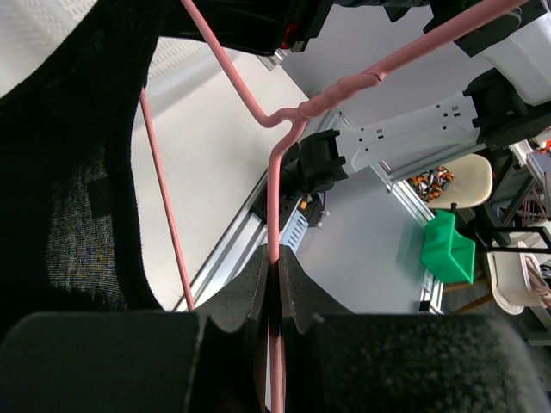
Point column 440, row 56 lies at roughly 0.666 m from the camera.
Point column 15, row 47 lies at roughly 0.422 m from the camera.
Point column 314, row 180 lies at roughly 0.560 m from the camera.
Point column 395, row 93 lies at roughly 0.756 m from the camera.
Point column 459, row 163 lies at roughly 1.601 m from the camera.
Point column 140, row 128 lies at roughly 0.497 m from the camera.
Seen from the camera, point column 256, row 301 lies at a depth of 0.085 m.
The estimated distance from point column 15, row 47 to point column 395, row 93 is 0.686 m.
